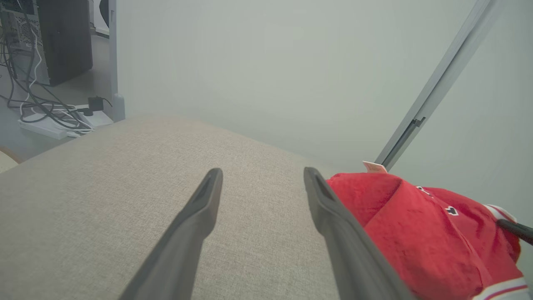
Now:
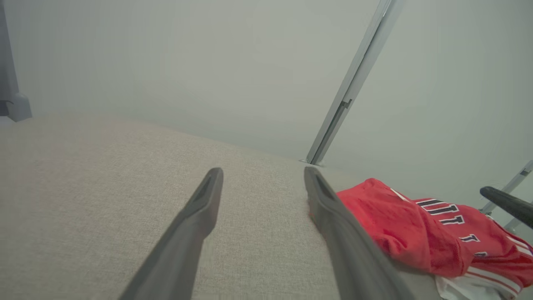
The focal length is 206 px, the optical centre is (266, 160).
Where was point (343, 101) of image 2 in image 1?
[415, 119]
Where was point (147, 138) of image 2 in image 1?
[231, 141]
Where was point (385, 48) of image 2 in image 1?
[472, 63]
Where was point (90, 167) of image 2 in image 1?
[192, 163]
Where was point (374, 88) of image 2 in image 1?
[455, 105]
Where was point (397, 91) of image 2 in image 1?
[481, 109]
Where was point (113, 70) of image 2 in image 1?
[198, 78]
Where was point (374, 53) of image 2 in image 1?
[458, 68]
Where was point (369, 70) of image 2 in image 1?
[450, 85]
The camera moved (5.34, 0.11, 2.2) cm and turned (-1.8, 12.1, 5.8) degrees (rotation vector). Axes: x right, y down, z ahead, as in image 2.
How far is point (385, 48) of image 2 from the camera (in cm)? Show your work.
Same point in image 1: (472, 63)
Lens distortion: too large to triangulate
Depth by eye: about 62.6 cm
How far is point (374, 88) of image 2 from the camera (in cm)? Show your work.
Same point in image 1: (455, 105)
Lens distortion: too large to triangulate
Depth by eye: about 68.8 cm
